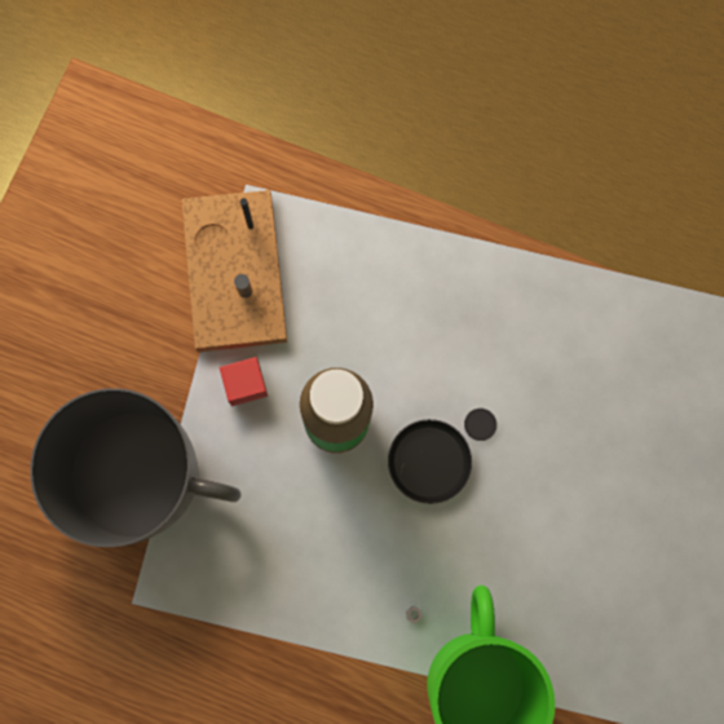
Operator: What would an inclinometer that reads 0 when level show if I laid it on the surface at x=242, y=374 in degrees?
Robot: 0°
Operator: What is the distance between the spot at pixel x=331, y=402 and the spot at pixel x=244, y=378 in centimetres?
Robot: 12 centimeters
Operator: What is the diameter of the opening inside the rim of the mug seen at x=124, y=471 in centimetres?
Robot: 9 centimeters
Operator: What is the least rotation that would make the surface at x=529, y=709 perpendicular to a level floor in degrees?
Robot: 3°
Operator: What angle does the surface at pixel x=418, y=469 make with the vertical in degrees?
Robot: 90°
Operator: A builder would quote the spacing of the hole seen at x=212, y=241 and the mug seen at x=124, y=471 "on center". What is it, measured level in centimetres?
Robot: 17 centimeters
